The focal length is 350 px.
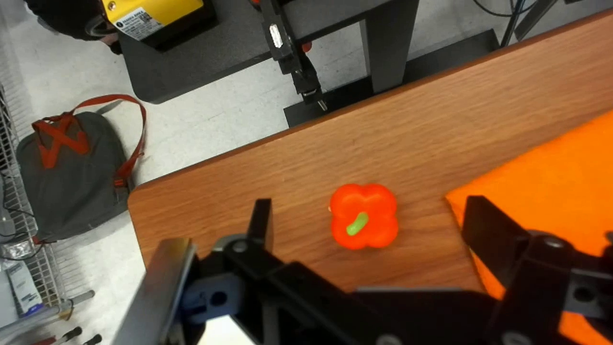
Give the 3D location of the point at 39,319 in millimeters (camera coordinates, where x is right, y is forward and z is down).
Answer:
(-828, 1091, 454)

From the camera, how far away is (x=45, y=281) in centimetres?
113.5

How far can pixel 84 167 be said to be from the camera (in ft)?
3.427

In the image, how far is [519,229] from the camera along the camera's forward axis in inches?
5.02

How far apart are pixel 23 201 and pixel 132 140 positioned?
1.234 ft

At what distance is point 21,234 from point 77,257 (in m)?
0.175

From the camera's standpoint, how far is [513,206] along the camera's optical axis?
250mm

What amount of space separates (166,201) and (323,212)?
0.146 meters

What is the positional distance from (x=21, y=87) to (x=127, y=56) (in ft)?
4.020

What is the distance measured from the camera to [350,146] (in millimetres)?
286

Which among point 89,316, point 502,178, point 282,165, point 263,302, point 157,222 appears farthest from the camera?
point 89,316

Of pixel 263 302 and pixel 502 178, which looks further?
pixel 502 178

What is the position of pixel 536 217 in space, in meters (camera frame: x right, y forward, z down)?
(0.162, 0.247, 0.031)

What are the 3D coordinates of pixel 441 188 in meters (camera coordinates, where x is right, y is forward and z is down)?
(0.104, 0.271, 0.012)

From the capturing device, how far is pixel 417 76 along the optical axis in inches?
36.65

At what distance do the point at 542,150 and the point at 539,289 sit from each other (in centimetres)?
20.0

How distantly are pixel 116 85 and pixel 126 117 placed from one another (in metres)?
0.116

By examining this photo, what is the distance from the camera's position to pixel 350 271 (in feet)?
0.935

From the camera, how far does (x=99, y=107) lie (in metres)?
1.154

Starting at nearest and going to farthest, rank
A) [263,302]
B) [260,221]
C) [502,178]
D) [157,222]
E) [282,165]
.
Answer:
[263,302], [260,221], [502,178], [282,165], [157,222]

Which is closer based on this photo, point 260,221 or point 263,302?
point 263,302

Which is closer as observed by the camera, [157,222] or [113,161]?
[157,222]

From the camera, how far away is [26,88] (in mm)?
1225
